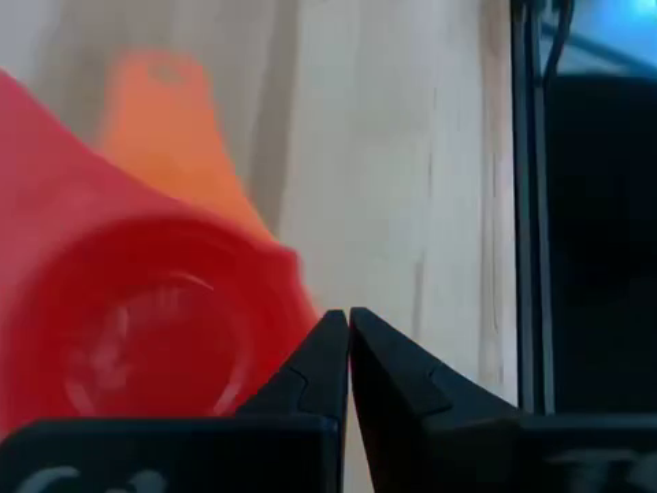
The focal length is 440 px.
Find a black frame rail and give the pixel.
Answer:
[527,206]

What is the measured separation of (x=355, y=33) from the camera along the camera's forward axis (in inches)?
10.39

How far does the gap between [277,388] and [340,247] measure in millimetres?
164

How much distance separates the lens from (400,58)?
0.272 m

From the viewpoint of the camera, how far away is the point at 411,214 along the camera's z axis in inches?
9.79

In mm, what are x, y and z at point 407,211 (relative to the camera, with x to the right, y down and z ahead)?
(43, -19, 248)

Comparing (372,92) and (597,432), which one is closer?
(597,432)

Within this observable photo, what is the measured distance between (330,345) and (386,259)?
15.7 centimetres

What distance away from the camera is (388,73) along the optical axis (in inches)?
10.47

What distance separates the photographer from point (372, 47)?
0.266 meters

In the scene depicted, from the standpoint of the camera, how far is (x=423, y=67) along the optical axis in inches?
10.89

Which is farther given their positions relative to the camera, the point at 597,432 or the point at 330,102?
the point at 330,102

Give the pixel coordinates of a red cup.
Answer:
[138, 329]

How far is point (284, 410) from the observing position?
6.0 cm

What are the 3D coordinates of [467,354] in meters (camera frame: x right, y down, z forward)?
(0.074, 0.058, 0.240)

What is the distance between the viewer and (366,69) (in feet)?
0.855

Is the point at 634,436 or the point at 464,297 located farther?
the point at 464,297

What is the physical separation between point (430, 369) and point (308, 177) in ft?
0.555

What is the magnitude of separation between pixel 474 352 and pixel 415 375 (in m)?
0.187
